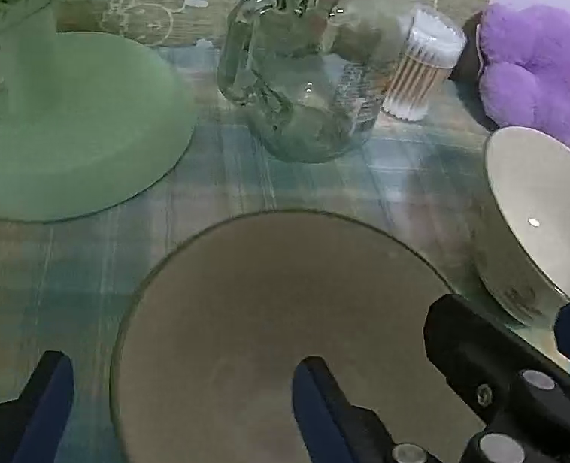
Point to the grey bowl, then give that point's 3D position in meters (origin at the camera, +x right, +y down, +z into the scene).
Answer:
(280, 394), at (0.000, 0.061, 0.167)

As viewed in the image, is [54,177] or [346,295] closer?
[346,295]

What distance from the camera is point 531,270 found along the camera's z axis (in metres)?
0.186

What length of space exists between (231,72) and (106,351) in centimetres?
15.2

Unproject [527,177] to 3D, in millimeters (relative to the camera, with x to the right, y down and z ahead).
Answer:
(151, -32, 255)

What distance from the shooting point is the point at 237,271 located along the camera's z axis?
0.159 metres

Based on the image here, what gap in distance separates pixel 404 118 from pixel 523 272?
0.596 ft

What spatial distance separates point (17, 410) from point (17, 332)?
4.72 inches

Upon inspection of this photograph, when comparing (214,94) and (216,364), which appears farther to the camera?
(214,94)

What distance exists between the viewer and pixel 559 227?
0.262 meters

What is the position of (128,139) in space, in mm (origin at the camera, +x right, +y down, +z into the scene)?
(-85, -52, 241)

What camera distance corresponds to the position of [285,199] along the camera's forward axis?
0.263 meters

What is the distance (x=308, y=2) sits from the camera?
20.5 centimetres

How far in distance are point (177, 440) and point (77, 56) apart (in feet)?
0.837

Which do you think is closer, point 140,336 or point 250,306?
point 140,336

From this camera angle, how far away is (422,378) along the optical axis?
0.163 m

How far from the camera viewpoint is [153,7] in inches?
12.29

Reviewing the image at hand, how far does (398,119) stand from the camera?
1.109 feet
